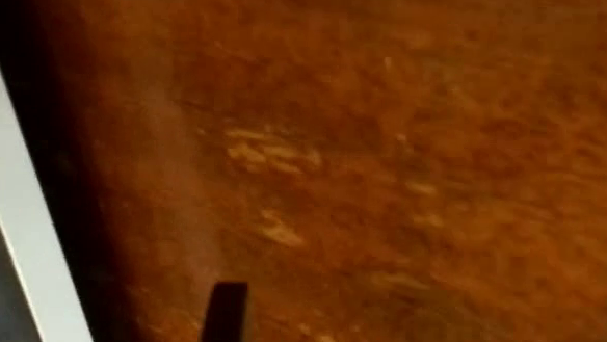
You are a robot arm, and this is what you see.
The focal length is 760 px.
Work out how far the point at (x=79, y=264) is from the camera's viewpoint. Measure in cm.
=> 30.5
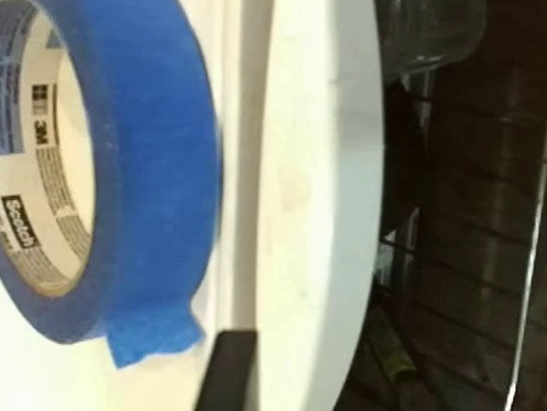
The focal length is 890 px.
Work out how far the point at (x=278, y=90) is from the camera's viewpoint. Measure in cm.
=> 19.7
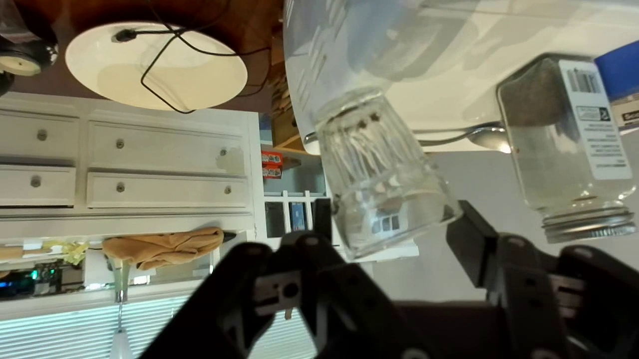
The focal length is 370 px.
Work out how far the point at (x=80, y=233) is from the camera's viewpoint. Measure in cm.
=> 135.2
